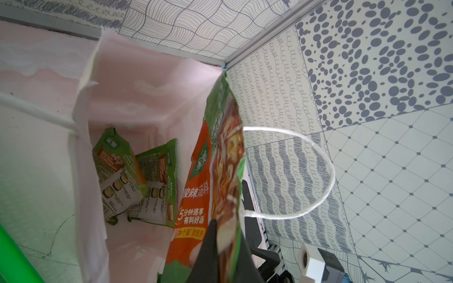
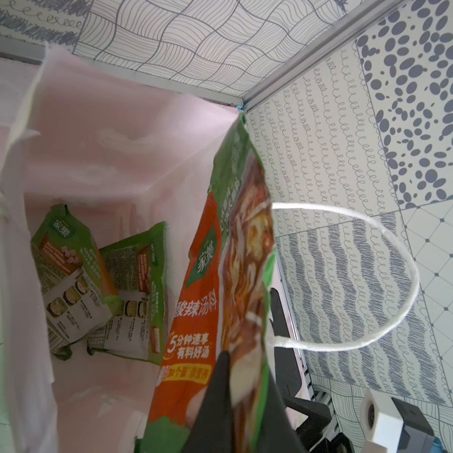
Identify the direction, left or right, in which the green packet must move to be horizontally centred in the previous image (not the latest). Right.
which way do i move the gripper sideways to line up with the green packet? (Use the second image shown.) Left.
